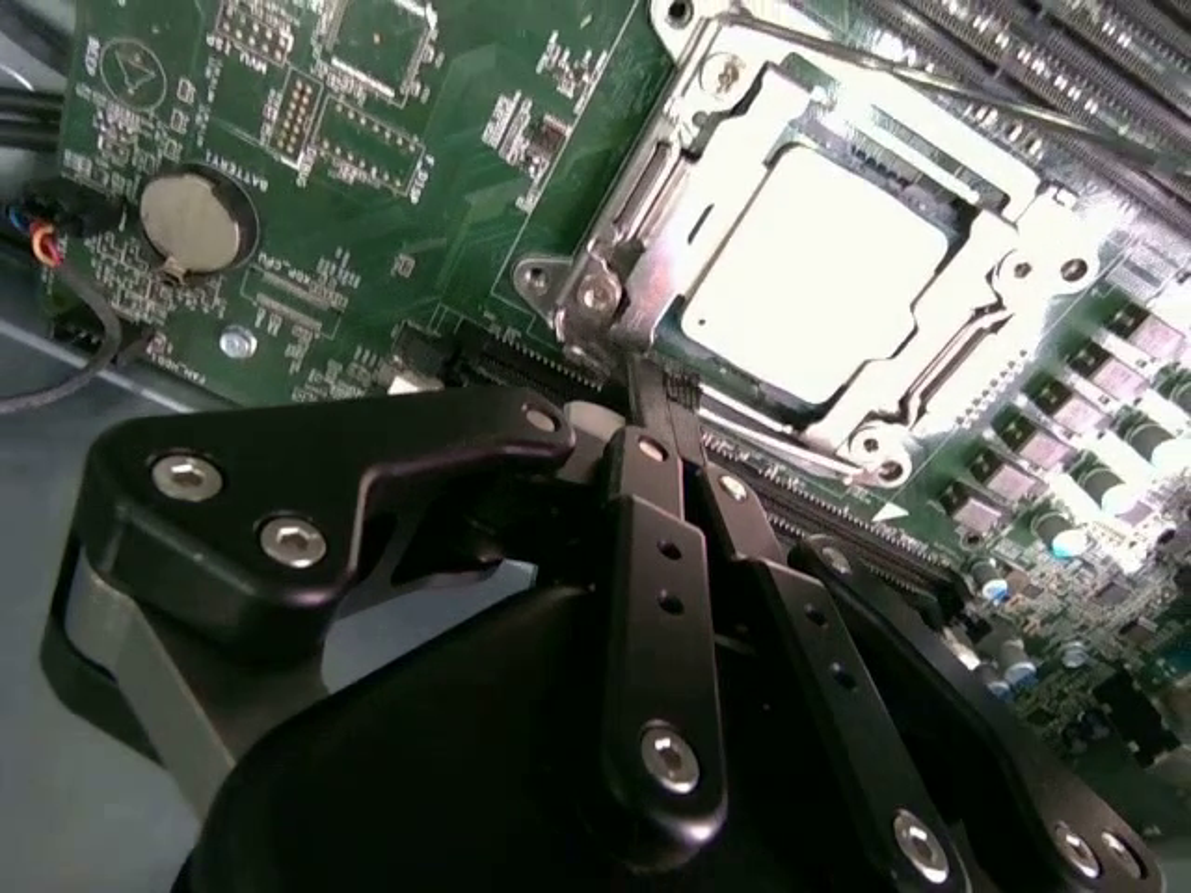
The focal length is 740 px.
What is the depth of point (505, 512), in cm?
10.8
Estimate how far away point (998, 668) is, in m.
0.20
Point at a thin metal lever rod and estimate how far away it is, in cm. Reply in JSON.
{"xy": [894, 69], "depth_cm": 13.0}
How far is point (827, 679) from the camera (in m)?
0.08
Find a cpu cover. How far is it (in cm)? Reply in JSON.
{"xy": [1015, 253], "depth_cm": 14.1}
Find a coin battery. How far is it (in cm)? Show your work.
Pixel: (194, 222)
Opposite edges: (147, 239), (248, 199)
Span in the image = sqrt((248 - 147)^2 + (239 - 199)^2) = 109 px
True span: about 2.2 cm
Distance from the camera = focal length * true span / span in the image = 740 * 2.2 / 109 = 14.9 cm
